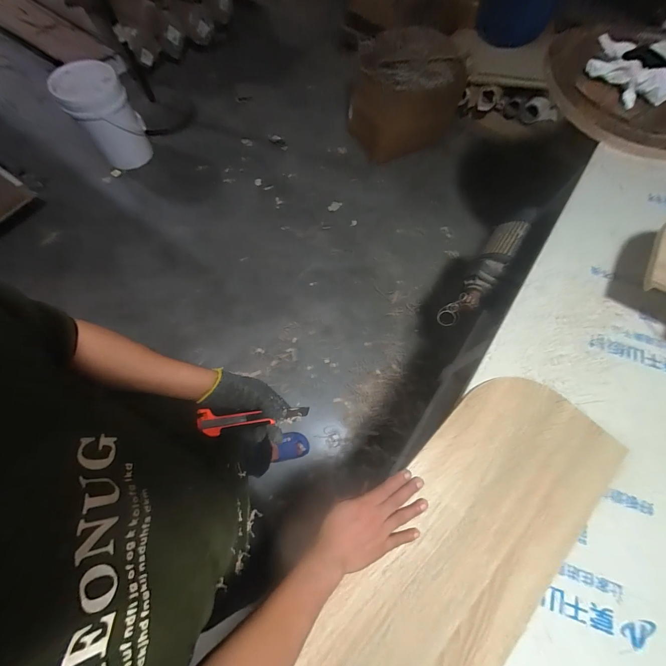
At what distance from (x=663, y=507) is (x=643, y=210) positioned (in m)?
0.651

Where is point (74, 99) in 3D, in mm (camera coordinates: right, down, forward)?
(-1240, -1122, 1430)

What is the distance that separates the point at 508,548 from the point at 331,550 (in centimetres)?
25.4

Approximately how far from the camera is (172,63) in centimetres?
159.0

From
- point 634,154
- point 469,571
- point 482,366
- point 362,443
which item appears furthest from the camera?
point 362,443

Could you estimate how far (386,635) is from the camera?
37.9cm

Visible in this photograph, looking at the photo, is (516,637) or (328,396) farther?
(328,396)

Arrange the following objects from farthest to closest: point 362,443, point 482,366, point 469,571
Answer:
point 362,443 → point 482,366 → point 469,571

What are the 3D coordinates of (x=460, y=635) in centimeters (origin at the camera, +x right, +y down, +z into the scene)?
(16.3, 38.6, 38.0)

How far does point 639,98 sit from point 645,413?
2.967 ft

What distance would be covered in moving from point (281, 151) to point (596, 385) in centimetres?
184.6

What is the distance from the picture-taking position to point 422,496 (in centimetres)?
44.0

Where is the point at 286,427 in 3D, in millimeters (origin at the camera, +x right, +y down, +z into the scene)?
(-195, 398, 1255)

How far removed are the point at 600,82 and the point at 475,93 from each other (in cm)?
151.0

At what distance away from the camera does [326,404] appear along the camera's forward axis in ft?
4.231

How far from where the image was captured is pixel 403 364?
1.341 meters

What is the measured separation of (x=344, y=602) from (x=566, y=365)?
0.527 meters

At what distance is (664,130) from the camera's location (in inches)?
31.37

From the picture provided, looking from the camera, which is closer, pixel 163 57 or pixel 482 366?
pixel 482 366

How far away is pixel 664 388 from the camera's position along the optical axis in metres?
0.532

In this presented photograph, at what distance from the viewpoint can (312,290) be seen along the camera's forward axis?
4.934 ft

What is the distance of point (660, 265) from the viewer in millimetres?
505

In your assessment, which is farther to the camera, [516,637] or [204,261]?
[204,261]
